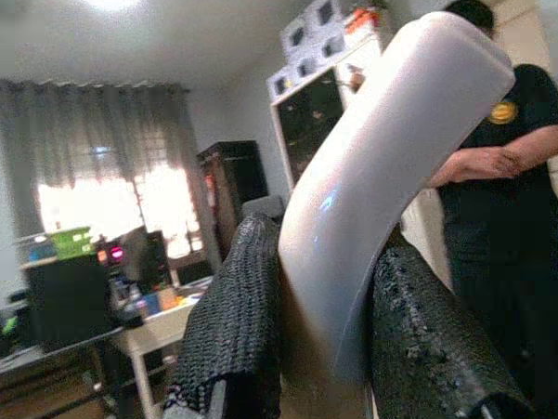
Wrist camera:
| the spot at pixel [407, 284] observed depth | 66 millimetres |
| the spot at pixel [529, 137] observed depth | 971 millimetres |
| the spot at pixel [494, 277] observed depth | 1026 millimetres |
